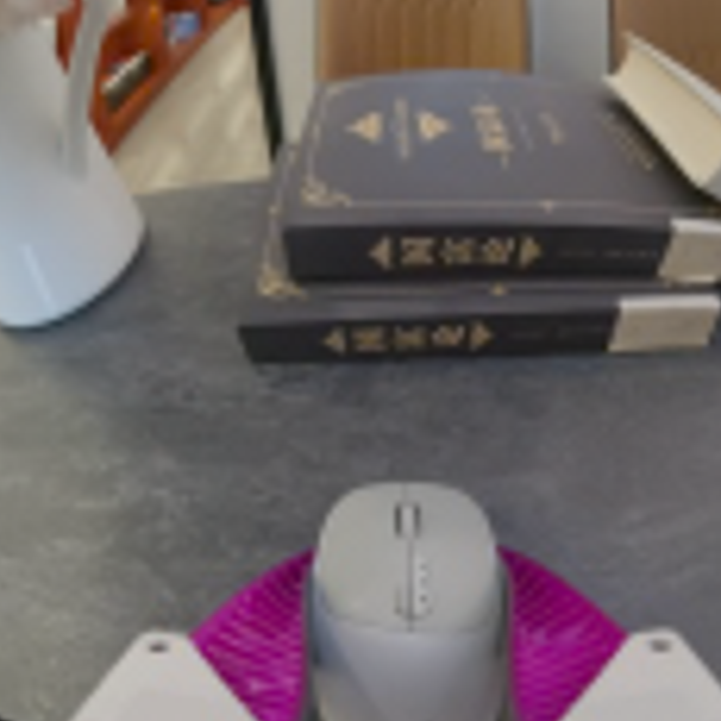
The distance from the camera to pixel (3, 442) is 24cm.
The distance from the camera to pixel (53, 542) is 21cm.
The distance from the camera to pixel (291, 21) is 106cm.
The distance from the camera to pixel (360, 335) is 25cm.
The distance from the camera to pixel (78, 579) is 20cm.
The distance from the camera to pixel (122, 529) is 21cm.
